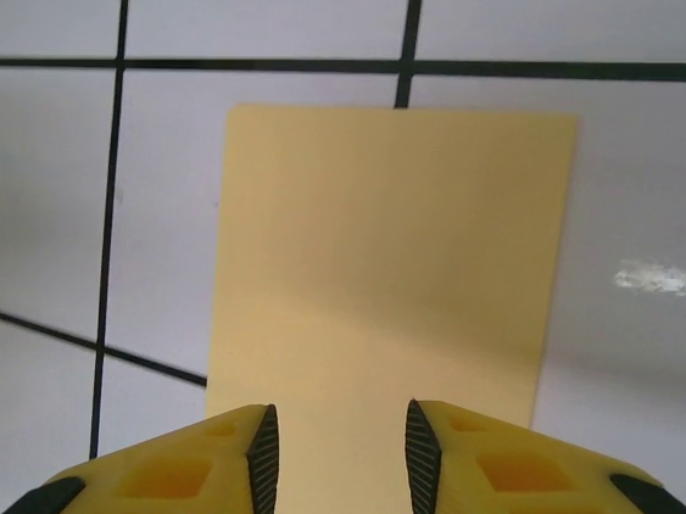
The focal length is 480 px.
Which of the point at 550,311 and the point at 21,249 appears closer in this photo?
the point at 550,311

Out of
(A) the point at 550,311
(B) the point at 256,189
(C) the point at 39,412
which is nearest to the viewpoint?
(A) the point at 550,311

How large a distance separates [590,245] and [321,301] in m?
0.07

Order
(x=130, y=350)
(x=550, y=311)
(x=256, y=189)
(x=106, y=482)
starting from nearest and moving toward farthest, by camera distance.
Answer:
1. (x=106, y=482)
2. (x=550, y=311)
3. (x=256, y=189)
4. (x=130, y=350)

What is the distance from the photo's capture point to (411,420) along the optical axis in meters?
0.09

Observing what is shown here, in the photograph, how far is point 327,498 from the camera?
0.14 meters

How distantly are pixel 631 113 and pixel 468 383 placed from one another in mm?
74

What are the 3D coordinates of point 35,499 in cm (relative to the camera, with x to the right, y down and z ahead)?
(-3.9, 3.1, 6.0)

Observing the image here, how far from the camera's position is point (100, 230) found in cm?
16.8

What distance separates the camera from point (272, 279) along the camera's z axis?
0.14 metres

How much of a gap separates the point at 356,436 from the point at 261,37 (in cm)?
11.9

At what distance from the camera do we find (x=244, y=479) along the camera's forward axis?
69mm

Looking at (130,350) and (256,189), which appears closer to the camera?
(256,189)

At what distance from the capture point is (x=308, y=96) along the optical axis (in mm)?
135

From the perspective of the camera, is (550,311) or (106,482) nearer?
(106,482)

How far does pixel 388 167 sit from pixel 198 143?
0.06 meters

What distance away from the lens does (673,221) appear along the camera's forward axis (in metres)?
0.11

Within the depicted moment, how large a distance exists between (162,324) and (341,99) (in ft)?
0.31

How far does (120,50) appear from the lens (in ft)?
0.52

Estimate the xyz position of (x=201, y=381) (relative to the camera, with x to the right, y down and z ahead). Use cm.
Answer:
(-4.6, 4.1, 15.7)

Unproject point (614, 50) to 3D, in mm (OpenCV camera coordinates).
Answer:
(61, -46, 107)

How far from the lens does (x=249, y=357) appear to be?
149mm
